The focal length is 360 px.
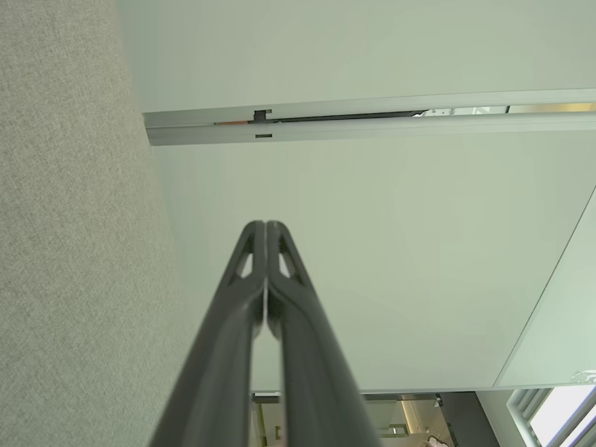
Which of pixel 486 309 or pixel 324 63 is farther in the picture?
pixel 486 309

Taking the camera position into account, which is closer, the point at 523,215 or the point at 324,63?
the point at 324,63

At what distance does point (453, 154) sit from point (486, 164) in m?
0.071

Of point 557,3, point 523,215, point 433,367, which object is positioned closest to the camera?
point 557,3

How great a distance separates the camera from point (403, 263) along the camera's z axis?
85.9cm

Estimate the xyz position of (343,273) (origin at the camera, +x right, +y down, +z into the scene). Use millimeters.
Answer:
(110, 119, 876)

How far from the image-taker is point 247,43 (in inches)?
22.47

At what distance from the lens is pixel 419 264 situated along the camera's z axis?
86.2cm

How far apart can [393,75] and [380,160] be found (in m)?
0.158

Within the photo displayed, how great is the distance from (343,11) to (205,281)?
65.7 centimetres

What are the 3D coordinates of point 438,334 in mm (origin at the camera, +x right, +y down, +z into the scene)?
(380, 301, 1011)

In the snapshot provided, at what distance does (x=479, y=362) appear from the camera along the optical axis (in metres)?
1.092

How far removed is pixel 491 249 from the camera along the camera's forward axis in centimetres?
84.2

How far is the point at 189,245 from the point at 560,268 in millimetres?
859

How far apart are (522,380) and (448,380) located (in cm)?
21.7

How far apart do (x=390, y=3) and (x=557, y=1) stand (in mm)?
249

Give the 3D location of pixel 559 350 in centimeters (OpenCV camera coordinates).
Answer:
(72.7, 35.5, 105.8)

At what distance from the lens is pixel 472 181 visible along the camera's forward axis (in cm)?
73.7

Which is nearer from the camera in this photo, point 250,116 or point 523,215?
point 250,116

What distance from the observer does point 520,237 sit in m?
0.825

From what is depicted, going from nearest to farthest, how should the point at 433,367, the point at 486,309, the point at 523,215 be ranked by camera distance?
the point at 523,215
the point at 486,309
the point at 433,367

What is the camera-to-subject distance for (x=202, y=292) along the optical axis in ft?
2.952

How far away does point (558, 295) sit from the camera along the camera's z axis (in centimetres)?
92.9
